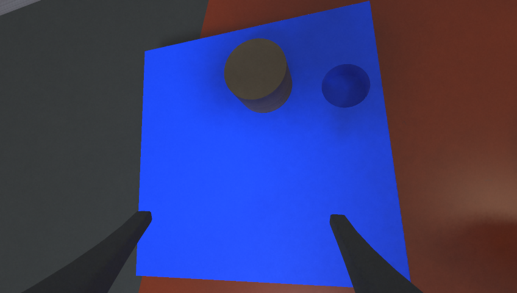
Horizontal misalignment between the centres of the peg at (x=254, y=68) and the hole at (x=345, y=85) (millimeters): 66
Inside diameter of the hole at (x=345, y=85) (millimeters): 36
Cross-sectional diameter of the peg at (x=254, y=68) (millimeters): 48
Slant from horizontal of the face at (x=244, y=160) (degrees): 0
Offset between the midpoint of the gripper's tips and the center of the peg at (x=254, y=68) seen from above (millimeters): 101
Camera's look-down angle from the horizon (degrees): 72
